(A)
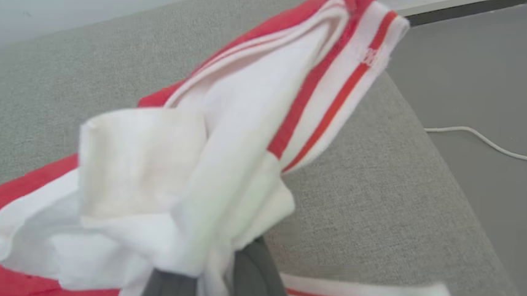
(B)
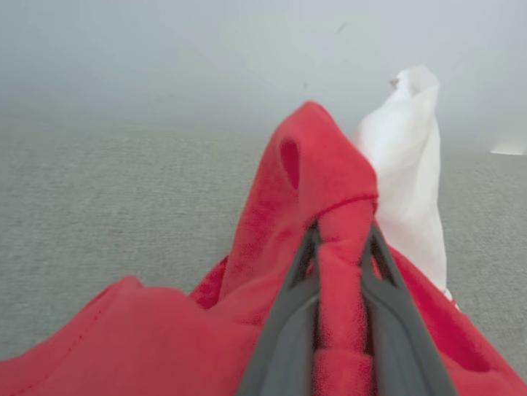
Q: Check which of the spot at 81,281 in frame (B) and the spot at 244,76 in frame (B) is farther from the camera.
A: The spot at 244,76 in frame (B) is the more distant one.
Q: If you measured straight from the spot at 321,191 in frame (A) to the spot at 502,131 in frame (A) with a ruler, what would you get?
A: It comes to 61.1 centimetres.
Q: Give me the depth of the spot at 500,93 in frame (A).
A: The camera is 71.4 centimetres from the spot at 500,93 in frame (A).
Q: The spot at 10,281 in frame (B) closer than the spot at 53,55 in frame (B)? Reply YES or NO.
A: YES
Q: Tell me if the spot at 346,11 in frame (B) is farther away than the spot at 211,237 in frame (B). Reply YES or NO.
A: YES
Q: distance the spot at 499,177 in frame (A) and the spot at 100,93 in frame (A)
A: 68.6 centimetres
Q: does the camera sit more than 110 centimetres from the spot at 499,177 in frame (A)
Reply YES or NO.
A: NO
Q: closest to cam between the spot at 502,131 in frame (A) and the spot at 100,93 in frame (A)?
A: That would be the spot at 100,93 in frame (A).
